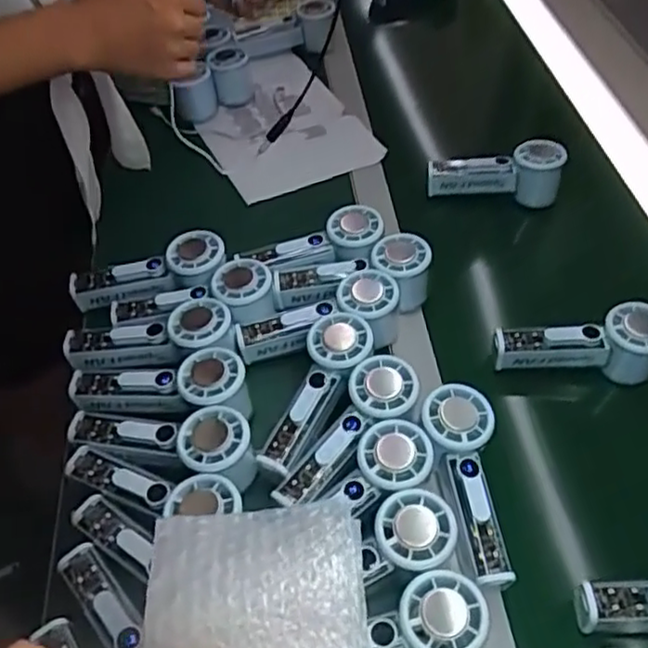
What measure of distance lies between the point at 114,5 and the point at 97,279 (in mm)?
256

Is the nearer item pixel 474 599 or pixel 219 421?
pixel 474 599

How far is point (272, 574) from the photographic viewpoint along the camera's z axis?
399 mm

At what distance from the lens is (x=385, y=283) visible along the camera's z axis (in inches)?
24.88

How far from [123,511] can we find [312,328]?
21.9 centimetres

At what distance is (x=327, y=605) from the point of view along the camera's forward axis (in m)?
0.395

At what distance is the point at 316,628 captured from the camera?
39.2 cm

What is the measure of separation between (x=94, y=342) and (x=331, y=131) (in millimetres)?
425

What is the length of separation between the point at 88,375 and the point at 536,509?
0.495 meters

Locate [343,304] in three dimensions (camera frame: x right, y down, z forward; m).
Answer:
(0.018, -0.017, 0.612)

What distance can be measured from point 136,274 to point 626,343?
18.15 inches

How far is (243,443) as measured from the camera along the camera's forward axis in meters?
0.526

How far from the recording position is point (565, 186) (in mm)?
767

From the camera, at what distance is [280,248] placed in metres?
0.686

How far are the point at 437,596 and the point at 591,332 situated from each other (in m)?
0.292

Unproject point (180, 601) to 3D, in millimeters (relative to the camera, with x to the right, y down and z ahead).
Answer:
(-82, 158, 386)

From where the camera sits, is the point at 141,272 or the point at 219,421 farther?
the point at 141,272

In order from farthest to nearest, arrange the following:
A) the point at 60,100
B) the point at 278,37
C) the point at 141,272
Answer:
the point at 278,37 > the point at 141,272 > the point at 60,100

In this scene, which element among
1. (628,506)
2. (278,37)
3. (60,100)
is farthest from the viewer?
(278,37)

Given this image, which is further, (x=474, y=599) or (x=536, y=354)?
(x=536, y=354)

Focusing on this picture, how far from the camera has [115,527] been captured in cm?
50.4

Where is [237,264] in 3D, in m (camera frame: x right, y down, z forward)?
(-0.084, -0.058, 0.652)

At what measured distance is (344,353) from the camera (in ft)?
1.889
